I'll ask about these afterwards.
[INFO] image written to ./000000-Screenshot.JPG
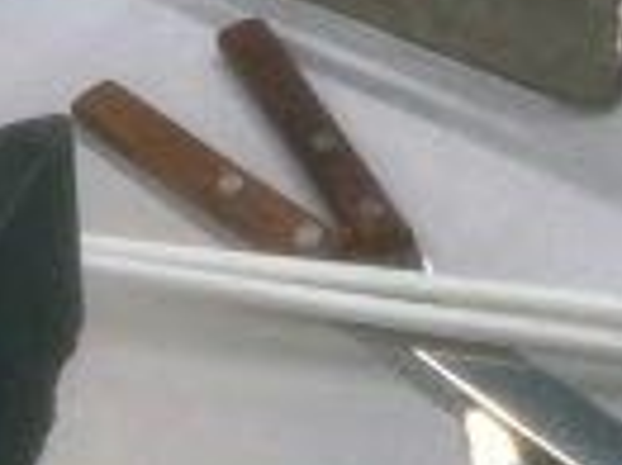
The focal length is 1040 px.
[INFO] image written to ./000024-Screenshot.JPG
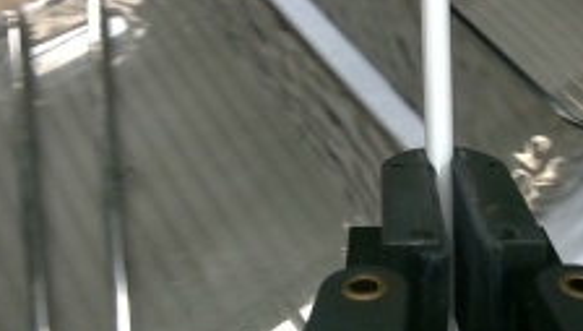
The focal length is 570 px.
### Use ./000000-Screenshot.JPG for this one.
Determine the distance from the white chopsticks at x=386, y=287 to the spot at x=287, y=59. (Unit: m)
0.087

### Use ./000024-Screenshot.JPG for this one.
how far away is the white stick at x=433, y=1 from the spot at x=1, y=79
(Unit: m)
0.264

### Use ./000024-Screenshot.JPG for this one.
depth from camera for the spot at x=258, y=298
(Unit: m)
0.232

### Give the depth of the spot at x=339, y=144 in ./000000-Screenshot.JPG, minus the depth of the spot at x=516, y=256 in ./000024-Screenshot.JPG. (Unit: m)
0.193

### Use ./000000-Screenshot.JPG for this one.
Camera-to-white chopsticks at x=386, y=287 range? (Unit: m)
0.232

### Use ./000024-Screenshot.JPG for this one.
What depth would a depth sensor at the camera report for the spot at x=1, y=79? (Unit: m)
0.302

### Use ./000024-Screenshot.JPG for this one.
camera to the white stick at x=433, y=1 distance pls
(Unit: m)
0.094

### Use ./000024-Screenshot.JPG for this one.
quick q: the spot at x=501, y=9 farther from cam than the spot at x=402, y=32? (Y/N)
Y

